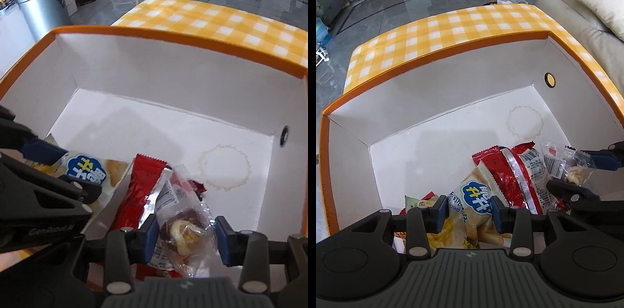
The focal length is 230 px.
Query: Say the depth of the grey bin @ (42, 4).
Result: 90.8 cm
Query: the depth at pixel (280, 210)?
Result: 15.6 cm
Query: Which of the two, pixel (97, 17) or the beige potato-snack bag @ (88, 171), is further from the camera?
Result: pixel (97, 17)
